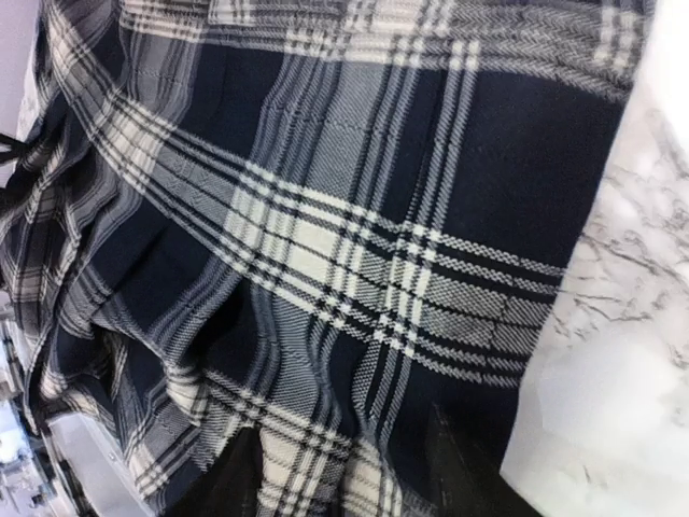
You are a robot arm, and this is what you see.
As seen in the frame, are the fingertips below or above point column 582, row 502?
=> above
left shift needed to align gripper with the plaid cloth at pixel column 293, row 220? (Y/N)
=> Y
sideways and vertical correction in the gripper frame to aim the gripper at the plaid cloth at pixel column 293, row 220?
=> 0.015 m left and 0.045 m up
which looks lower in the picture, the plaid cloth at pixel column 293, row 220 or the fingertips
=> the fingertips
